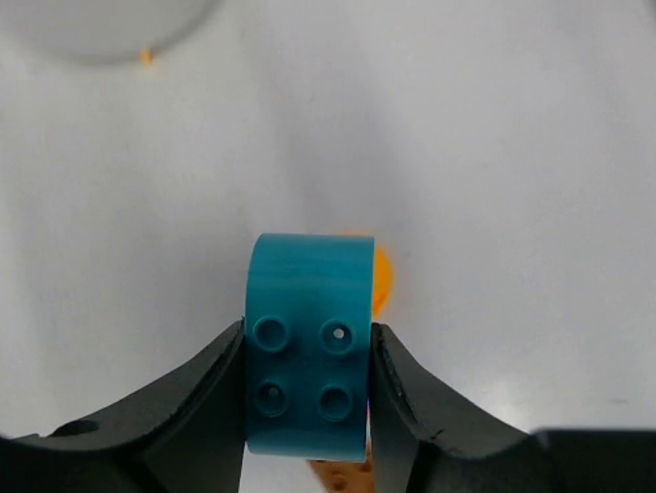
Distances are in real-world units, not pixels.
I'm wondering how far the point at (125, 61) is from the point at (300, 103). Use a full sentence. The real-world distance between the point at (300, 103) and the point at (125, 61) is approximately 4.1 inches.
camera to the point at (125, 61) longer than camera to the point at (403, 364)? yes
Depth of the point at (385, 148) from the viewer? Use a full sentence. The depth of the point at (385, 148) is 11.5 inches.
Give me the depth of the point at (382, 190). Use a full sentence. The distance from the camera to the point at (382, 190) comes out to 11.3 inches.
